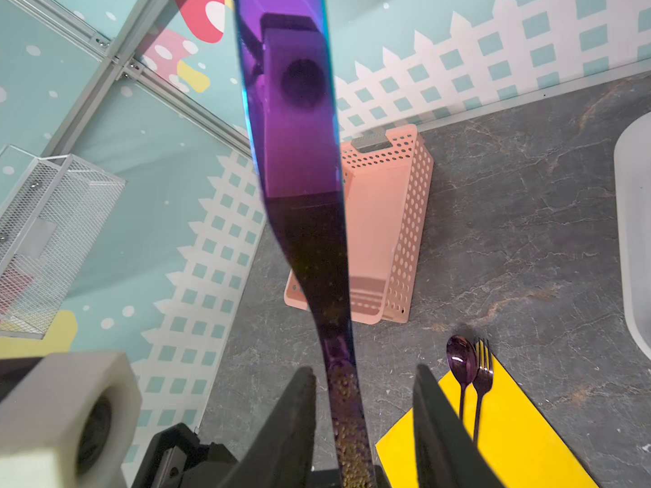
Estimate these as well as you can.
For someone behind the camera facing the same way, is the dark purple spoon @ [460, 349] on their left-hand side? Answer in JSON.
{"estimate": "no"}
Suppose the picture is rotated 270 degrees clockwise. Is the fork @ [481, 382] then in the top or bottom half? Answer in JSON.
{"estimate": "top"}
